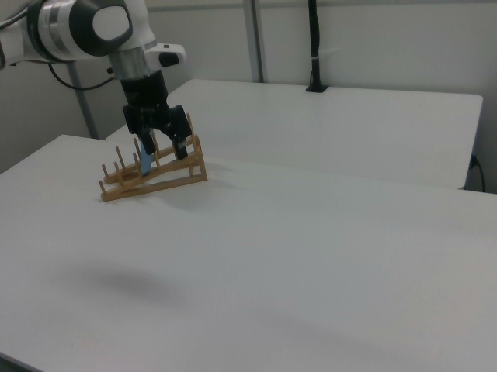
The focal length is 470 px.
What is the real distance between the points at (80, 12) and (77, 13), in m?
0.005
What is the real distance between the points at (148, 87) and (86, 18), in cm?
16.9
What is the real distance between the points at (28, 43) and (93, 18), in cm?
12.8
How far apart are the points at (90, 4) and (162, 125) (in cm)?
24.3
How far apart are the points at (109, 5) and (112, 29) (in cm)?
3.4
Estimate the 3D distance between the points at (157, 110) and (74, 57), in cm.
17.2
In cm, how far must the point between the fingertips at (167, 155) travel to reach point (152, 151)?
4.4
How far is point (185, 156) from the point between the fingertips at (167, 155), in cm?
4.9
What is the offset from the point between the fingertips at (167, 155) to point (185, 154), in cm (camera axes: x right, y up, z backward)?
4.1, -0.1, 3.7
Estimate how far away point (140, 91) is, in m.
0.825
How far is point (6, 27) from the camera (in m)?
0.709
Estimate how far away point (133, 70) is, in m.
0.802
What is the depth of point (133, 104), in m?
0.843
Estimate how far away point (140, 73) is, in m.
0.806
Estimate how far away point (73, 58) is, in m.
0.739
